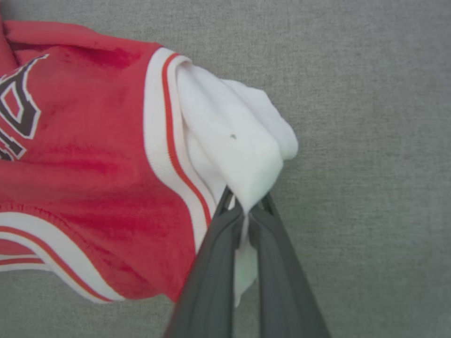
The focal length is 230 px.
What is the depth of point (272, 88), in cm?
15.2
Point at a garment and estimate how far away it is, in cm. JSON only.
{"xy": [88, 172], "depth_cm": 12.0}
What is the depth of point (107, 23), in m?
0.18
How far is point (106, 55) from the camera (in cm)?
15.1
